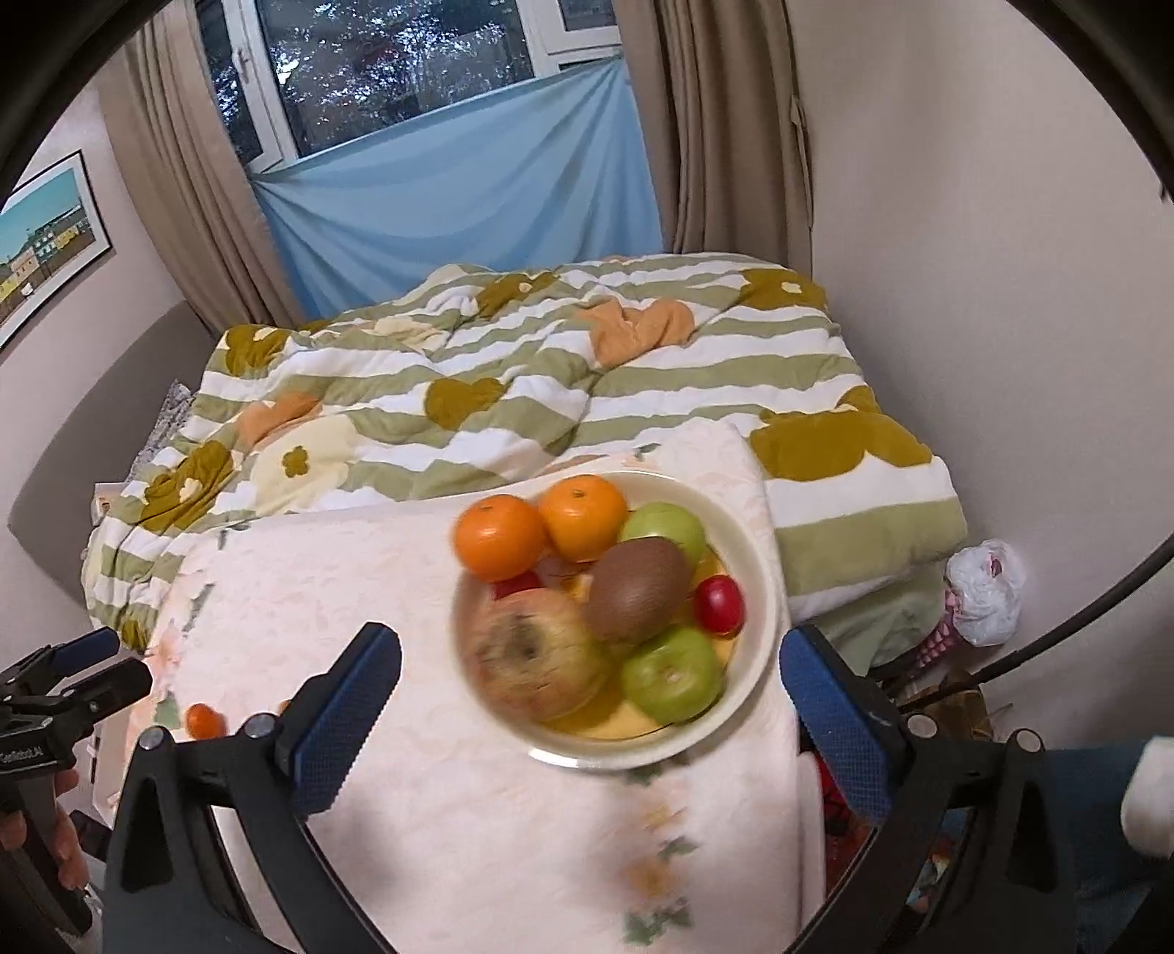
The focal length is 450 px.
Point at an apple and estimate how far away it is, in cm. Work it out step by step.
Pixel: (670, 521)
Opposite edges: (631, 515), (705, 547)
Span in the image = sqrt((705 - 631)^2 + (547 - 515)^2) = 81 px
Real span ≈ 4.8 cm
Depth = focal length * real span / span in the image = 450 * 4.8 / 81 = 26.7 cm
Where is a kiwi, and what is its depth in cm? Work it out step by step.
Pixel: (642, 577)
Opposite edges: (626, 644), (651, 537)
Span in the image = sqrt((651 - 626)^2 + (644 - 537)^2) = 110 px
Real span ≈ 5.3 cm
Depth = focal length * real span / span in the image = 450 * 5.3 / 110 = 21.7 cm
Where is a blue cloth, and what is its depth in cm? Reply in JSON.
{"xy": [532, 173], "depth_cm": 111.6}
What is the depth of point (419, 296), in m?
1.116
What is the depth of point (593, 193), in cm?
117.8
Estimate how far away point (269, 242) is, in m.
1.035
